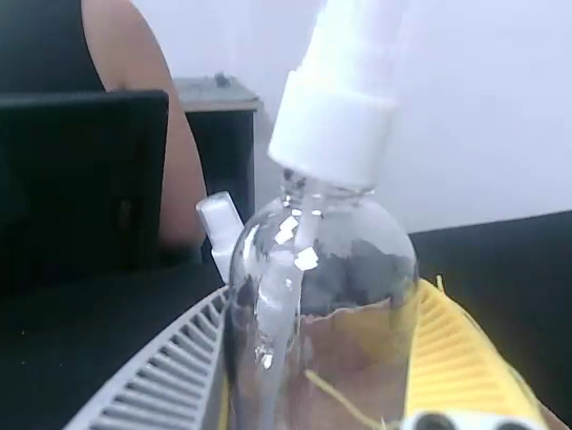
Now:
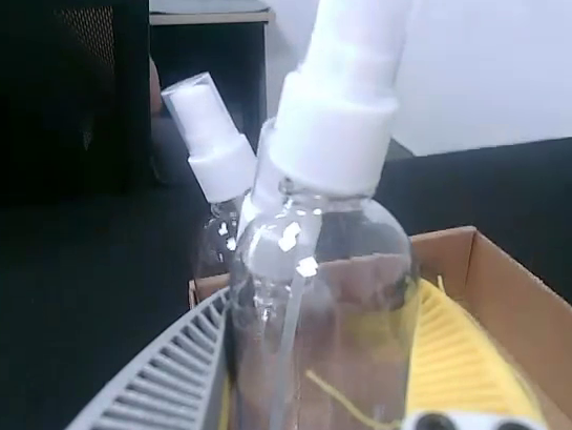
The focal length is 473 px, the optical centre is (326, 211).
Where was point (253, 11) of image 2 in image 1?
[243, 100]
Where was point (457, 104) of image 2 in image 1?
[429, 182]
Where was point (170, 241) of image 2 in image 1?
[173, 307]
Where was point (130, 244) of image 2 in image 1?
[138, 310]
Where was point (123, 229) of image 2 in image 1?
[131, 297]
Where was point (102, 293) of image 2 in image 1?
[115, 352]
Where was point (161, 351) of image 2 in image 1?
on the gripper
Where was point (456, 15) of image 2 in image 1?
[424, 105]
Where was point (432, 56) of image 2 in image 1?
[405, 140]
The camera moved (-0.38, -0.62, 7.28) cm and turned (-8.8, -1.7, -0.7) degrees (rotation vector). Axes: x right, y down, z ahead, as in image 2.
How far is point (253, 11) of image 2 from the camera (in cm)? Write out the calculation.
Match in image 1: (243, 100)
Lens distortion: small
With the camera's turn undone = (243, 100) rotated by (8.8, 1.7, 0.7) degrees = (256, 20)
Disparity in y = 20 − 11 = 9 px, too small to triangulate
Depth by eye ≈ 149.8 cm
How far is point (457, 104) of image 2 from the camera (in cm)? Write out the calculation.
Match in image 1: (429, 182)
Lens distortion: small
With the camera's turn undone = (429, 182) rotated by (8.8, 1.7, 0.7) degrees = (447, 109)
Disparity in x = 447 − 457 = -10 px
Pixels from centre = 447 − 326 = 121 px
Depth = (focal length × move right − pixels from centre × move ahead) / disparity = (473 × (-0.38) − 121 × 7.28) / (-10) = (-179.74 − 880.88) / (-10) = -1060.62 / (-10) = 106.1 cm
